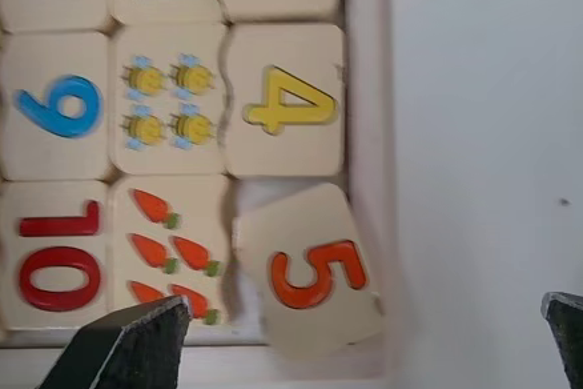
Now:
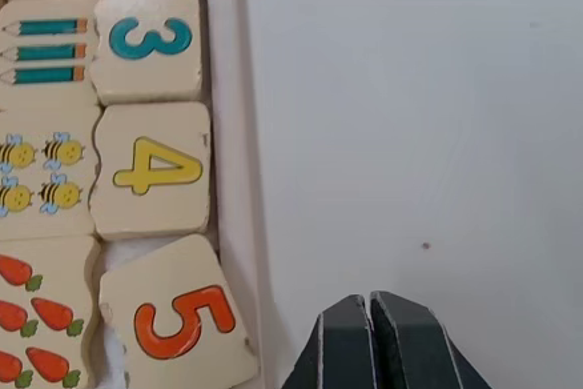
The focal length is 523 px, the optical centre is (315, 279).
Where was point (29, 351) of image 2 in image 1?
[172, 287]
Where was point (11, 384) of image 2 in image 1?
hidden
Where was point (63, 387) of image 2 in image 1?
[204, 323]
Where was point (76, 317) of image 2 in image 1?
[213, 258]
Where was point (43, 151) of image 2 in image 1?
[170, 76]
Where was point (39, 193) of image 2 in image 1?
[169, 126]
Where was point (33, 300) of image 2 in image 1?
[173, 238]
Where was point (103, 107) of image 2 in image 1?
[229, 25]
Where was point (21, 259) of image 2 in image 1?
[158, 195]
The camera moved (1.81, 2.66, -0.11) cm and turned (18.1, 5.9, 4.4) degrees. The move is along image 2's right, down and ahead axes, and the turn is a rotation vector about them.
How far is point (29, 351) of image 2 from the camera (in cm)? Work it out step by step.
In image 1: (172, 287)
Lens distortion: small
Without the rotation = (172, 287) rotated by (-18.1, -5.9, -4.4) degrees = (109, 477)
Parallax in y = 477 - 351 = 126 px
Pixels from centre = 477 - 279 = 198 px
Depth = (focal length * move down - pixels from centre * move ahead) / parallax = (523 * 2.66 - 198 * (-0.11)) / 126 = (1391.18 - (-21.78)) / 126 = 1412.96 / 126 = 11.2 cm
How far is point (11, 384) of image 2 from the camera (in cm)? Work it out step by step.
In image 1: hidden, so can't triangulate
Depth by eye: about 10.9 cm
